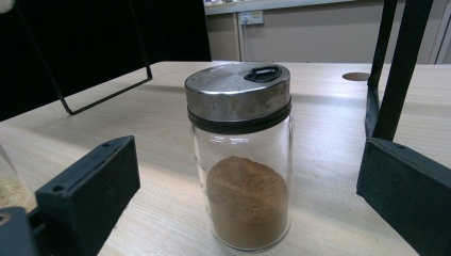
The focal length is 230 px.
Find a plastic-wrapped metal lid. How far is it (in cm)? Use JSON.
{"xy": [238, 97], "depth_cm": 10.0}
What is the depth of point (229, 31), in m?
1.769
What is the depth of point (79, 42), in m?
0.954
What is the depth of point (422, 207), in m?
0.056
